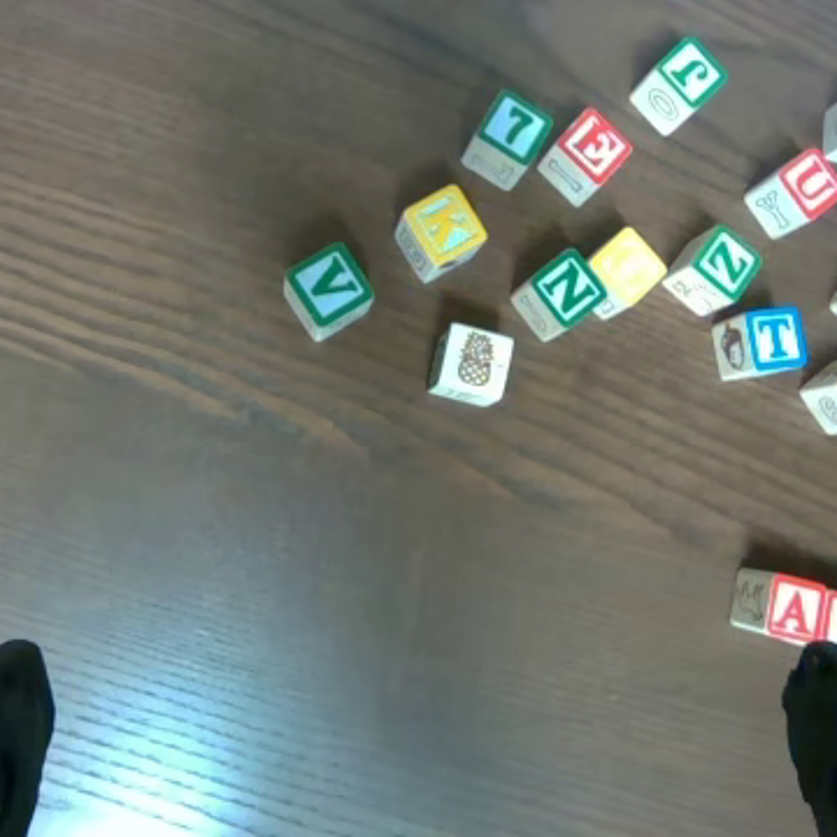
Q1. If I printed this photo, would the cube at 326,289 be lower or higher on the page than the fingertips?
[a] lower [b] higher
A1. [b]

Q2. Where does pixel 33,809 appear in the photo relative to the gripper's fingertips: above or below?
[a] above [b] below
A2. [b]

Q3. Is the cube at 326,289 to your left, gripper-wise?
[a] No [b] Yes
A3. [b]

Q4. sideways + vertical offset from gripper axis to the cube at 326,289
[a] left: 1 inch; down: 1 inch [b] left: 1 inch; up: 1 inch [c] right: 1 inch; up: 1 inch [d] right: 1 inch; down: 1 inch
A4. [a]

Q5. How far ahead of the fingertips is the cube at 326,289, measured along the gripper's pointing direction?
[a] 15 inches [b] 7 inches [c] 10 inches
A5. [c]

